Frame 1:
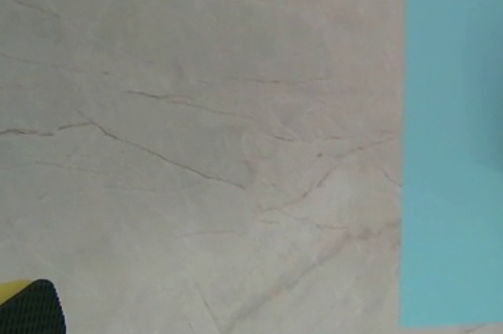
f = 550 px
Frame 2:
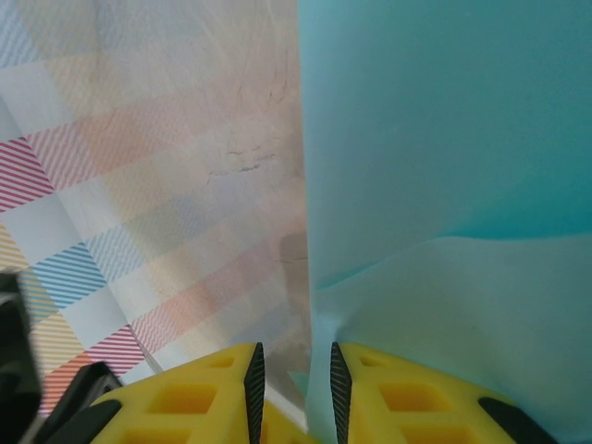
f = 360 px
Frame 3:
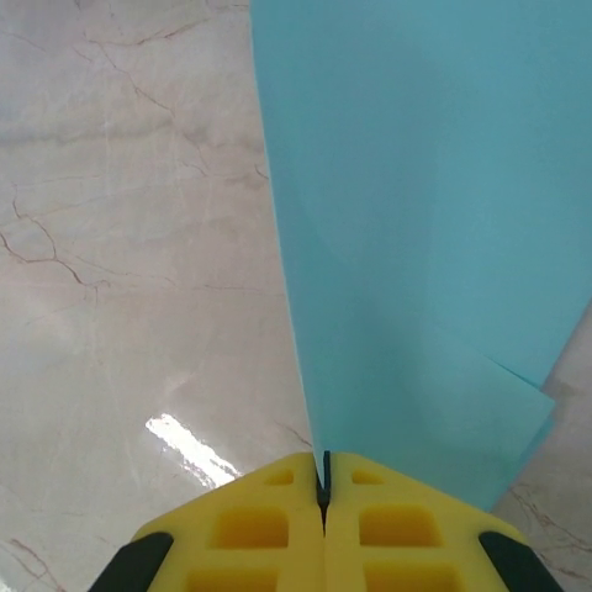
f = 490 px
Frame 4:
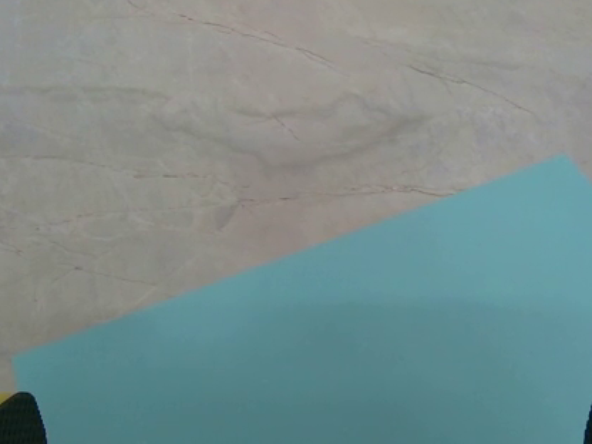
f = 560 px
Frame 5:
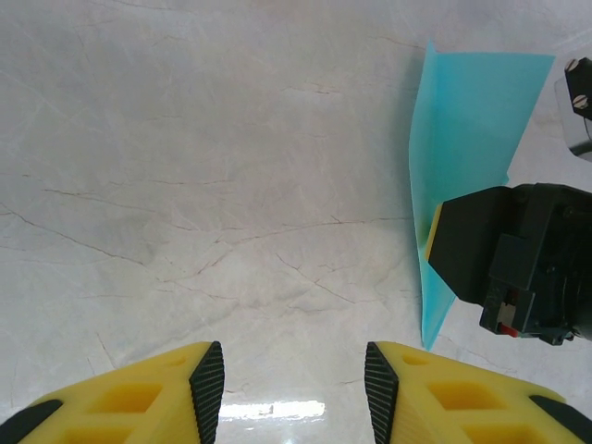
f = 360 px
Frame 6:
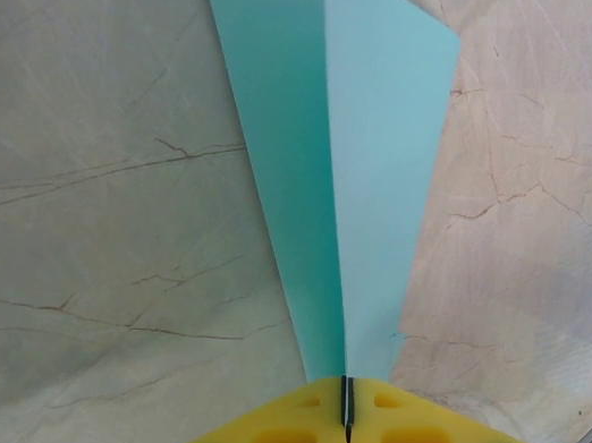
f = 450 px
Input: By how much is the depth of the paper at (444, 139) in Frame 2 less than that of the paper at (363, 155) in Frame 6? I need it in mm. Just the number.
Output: 79
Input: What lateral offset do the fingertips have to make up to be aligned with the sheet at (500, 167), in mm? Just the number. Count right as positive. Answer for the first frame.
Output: +97
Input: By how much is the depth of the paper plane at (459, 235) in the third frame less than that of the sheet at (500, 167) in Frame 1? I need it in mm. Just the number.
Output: 205
